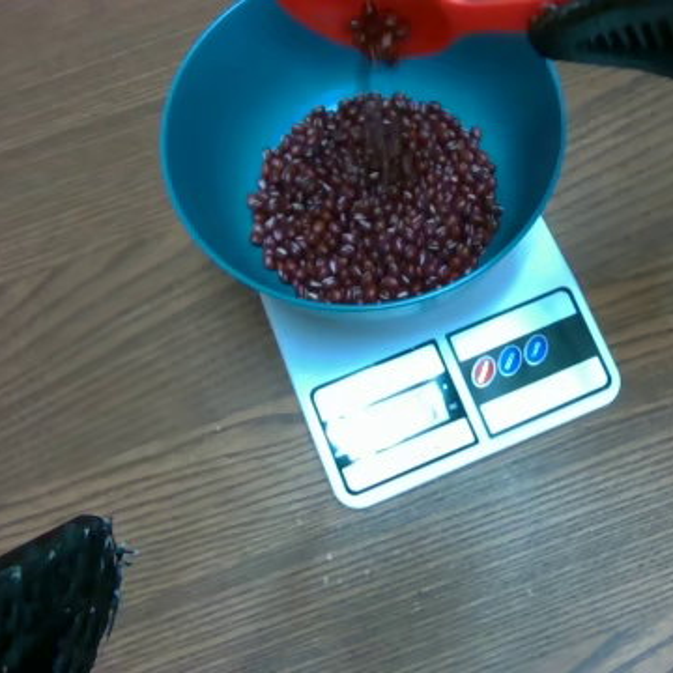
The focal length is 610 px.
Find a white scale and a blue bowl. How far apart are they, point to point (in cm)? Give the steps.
White scale: pixel (430, 386), depth ≈ 30.1 cm
Blue bowl: pixel (264, 71), depth ≈ 29.2 cm
Difference in the image plane ≈ 17.2 cm
Depth difference = 30.1 - 29.2 = 0.9 cm
Total distance = sqrt(difference in the image plane^2 + depth difference^2) = sqrt(17.2^2 + 0.9^2) = 17.2 cm
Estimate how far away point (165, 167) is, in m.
0.243
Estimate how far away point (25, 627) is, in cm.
7.5
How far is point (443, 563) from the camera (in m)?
0.294
